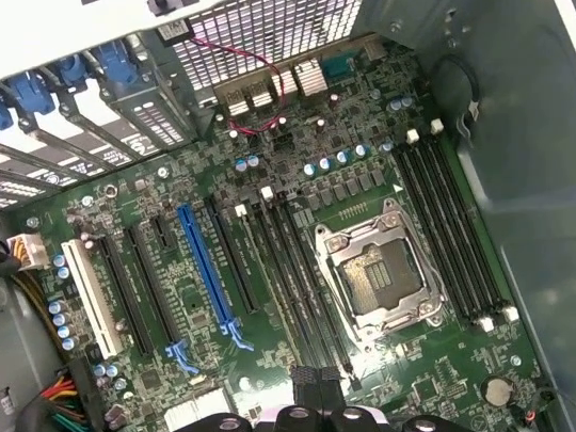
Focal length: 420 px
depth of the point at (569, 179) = 221 millimeters
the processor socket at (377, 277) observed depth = 313 millimeters
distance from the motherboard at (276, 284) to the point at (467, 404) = 172 millimeters
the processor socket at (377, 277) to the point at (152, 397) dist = 187 millimeters
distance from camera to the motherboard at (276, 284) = 312 millimeters
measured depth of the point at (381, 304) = 311 millimeters
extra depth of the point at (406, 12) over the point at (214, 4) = 73 millimeters
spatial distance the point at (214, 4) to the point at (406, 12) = 127 millimeters
